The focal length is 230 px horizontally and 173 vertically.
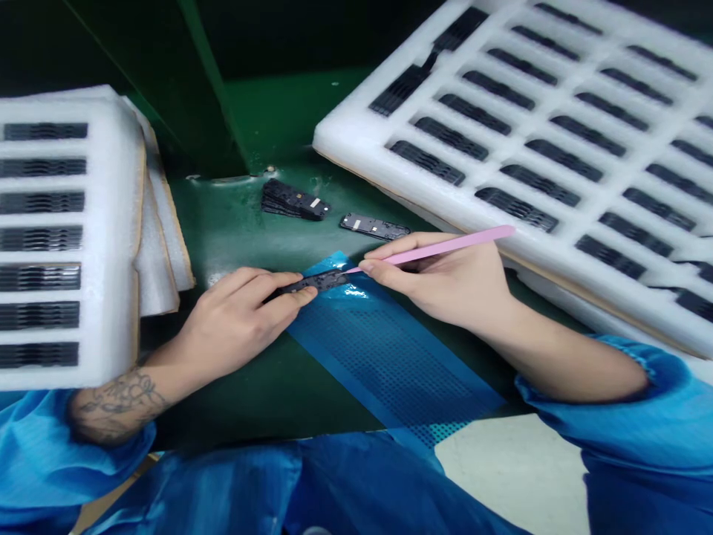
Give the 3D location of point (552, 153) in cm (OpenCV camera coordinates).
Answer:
(15.3, -12.3, 24.4)

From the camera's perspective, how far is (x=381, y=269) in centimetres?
20.2

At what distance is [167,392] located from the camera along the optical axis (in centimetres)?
14.6

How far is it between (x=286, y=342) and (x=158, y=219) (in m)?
0.196

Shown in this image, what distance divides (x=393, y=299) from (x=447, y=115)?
0.210 m

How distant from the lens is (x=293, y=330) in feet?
0.743

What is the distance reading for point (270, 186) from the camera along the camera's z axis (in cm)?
21.2

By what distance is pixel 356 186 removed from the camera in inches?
10.10

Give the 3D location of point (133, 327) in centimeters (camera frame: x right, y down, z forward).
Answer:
(-16.4, 6.0, 13.6)

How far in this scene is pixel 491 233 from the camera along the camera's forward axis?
0.190 metres

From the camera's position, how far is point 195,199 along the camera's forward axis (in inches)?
8.26

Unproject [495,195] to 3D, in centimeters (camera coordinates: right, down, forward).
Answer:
(10.7, -7.7, 22.9)

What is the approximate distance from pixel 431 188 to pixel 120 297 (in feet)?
0.837

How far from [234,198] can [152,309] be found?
16.1 centimetres

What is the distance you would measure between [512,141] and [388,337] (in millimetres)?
243

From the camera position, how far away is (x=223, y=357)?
0.498 ft

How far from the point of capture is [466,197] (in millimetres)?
214
